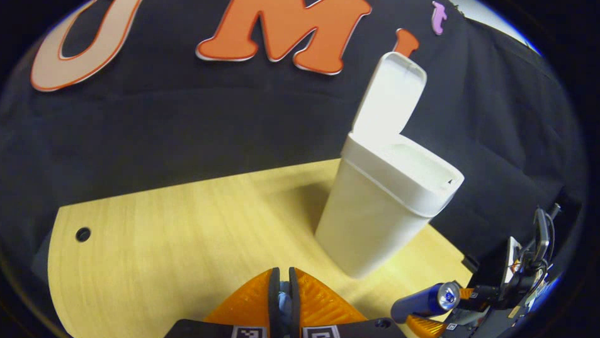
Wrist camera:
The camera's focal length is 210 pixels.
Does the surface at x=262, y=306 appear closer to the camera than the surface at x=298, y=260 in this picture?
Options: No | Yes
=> Yes
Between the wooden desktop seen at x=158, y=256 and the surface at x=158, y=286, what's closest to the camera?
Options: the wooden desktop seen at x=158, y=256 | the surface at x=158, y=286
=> the surface at x=158, y=286
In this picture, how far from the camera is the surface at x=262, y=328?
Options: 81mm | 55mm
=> 55mm
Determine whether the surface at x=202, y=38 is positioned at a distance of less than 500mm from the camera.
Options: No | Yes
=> Yes
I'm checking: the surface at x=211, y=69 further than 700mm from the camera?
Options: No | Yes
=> No
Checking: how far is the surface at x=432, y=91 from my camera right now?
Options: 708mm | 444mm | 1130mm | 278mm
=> 708mm
